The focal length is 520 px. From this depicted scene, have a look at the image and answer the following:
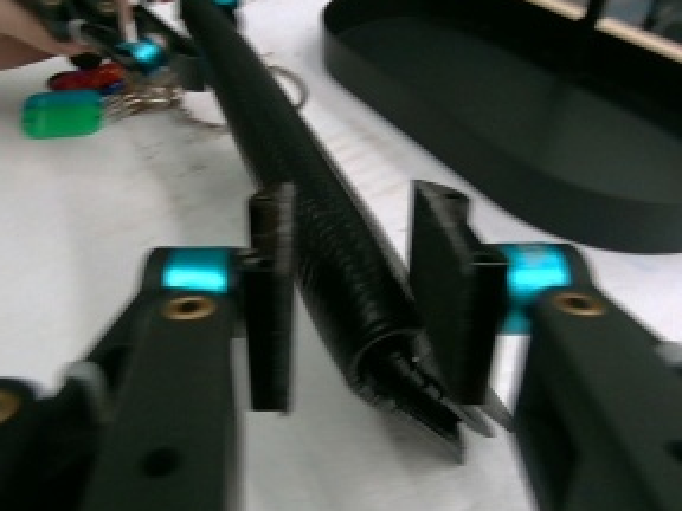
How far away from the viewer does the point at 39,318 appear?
201 millimetres

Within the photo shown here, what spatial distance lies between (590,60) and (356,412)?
0.301 metres

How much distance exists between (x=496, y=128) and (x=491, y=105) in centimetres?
2.8

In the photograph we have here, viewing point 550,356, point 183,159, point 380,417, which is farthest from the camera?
point 183,159

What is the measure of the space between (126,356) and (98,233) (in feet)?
0.611

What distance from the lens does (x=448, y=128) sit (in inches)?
10.46

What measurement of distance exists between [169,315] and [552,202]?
0.203 metres

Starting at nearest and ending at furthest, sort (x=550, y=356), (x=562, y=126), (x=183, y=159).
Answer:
(x=550, y=356) < (x=183, y=159) < (x=562, y=126)

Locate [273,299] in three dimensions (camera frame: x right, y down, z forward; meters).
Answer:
(-0.011, 0.007, 0.085)

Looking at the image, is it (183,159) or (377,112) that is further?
(377,112)

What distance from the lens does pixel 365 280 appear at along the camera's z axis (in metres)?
0.113

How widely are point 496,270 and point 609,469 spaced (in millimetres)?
37

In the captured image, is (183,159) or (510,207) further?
(183,159)

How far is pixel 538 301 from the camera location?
7.9cm

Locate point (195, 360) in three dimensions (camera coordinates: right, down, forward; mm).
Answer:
(-18, 13, 63)

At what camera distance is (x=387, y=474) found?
0.533 feet

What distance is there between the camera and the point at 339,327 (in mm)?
110

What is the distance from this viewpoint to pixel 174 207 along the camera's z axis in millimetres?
252

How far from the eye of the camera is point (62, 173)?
10.63 inches

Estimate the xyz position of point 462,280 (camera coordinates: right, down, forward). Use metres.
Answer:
(0.020, 0.004, 0.088)

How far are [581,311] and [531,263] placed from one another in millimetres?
15

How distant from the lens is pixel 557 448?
73 millimetres
